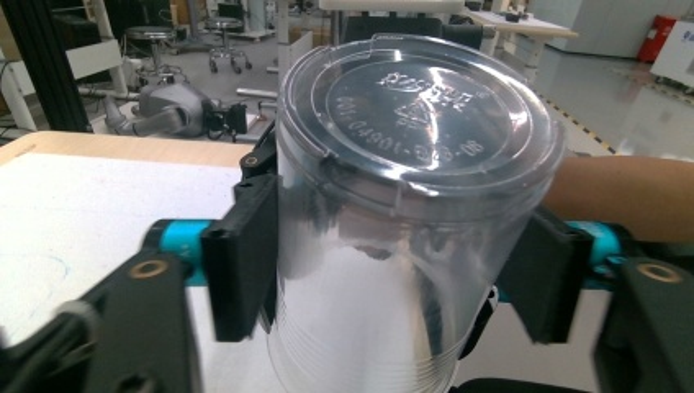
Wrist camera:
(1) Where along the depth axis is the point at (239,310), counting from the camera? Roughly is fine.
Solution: 3in.
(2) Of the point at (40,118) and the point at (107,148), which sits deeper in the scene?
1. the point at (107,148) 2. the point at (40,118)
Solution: 2
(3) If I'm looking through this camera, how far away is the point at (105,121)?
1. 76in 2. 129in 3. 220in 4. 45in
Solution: 1
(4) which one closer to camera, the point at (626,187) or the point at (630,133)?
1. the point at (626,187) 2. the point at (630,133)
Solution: 1
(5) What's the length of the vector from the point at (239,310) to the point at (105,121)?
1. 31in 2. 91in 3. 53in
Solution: 2
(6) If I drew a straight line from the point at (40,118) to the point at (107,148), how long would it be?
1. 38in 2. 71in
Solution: 2
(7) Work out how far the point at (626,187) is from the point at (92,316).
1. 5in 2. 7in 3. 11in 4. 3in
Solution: 3
